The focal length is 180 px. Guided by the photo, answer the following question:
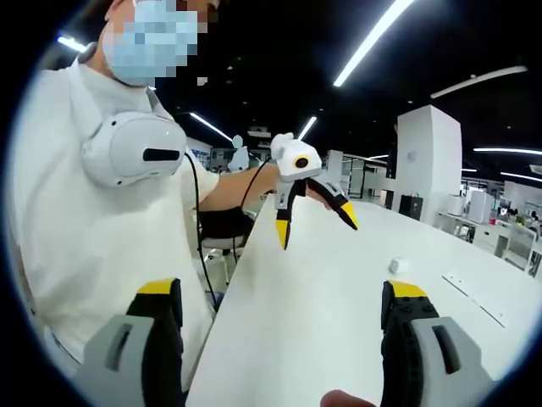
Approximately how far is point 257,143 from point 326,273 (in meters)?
5.101

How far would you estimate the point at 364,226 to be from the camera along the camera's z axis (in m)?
0.861

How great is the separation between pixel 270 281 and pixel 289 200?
0.178 m

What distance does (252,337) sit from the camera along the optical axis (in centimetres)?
20.0

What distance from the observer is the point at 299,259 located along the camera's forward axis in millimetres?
470

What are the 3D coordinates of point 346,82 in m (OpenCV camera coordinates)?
(1.115, -2.075, 2.359)

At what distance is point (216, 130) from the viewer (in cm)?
456.5

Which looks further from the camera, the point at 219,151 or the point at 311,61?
the point at 219,151

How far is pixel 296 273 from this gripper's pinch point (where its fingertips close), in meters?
0.289

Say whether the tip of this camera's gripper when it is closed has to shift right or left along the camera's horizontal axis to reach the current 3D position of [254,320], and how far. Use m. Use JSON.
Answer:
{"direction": "left", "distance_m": 0.053}

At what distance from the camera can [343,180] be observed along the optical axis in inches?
208.95

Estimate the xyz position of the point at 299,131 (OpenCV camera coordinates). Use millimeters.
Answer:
(524, -2102, 4830)

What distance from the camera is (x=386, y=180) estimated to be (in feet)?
11.452

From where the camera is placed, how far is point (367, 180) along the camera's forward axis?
16.361 feet

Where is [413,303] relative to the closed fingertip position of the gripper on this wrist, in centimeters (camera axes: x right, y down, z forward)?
(5.7, -0.4, -6.5)

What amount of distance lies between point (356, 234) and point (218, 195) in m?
0.576

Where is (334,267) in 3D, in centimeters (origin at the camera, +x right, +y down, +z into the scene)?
(14.0, 16.4, 43.0)

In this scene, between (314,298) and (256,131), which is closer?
(314,298)

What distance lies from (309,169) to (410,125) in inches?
141.51

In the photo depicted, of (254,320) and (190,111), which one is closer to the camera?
(254,320)

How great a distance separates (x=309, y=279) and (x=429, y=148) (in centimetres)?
308.7

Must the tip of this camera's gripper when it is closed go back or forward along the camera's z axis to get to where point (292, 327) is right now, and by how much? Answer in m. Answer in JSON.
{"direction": "forward", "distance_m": 0.098}

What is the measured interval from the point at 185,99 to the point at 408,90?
4384 millimetres

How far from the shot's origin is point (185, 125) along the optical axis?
4008 millimetres

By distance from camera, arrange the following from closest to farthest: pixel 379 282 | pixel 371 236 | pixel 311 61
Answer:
pixel 379 282, pixel 371 236, pixel 311 61

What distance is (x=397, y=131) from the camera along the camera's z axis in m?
2.968

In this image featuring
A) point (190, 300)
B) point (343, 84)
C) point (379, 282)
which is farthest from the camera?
point (343, 84)
